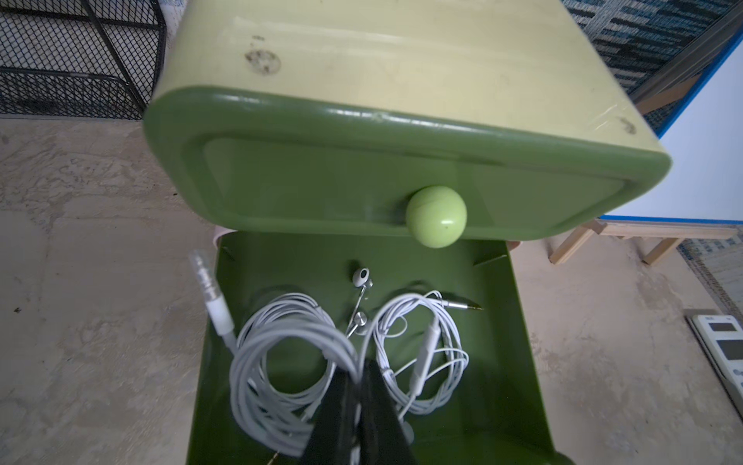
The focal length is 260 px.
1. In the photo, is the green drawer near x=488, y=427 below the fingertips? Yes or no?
yes
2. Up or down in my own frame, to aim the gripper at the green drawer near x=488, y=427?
down
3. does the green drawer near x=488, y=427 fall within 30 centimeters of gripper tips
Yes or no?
yes
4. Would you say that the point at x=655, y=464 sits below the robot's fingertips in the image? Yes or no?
yes
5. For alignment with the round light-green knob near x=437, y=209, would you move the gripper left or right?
right
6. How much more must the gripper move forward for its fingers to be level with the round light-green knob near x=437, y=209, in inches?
1.1
